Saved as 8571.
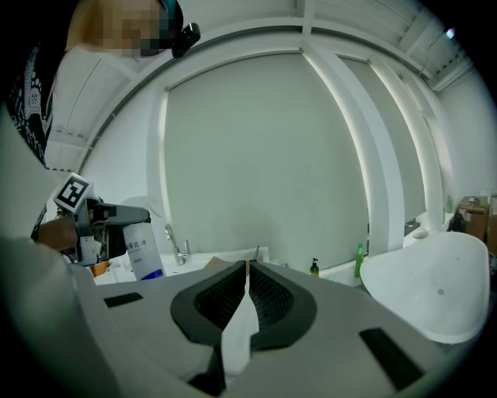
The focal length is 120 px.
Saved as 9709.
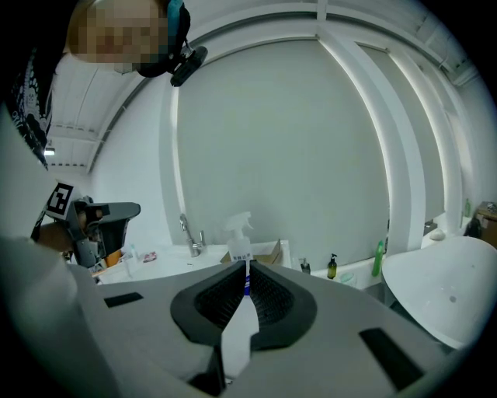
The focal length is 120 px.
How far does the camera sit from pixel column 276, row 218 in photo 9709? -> I'd say 28.5 in.
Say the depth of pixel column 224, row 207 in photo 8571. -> It's roughly 31.4 in from the lens.
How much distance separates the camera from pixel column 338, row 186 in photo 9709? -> That's 24.4 in.
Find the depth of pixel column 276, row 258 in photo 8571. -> Pixel column 276, row 258 in photo 8571 sits about 29.8 in away.
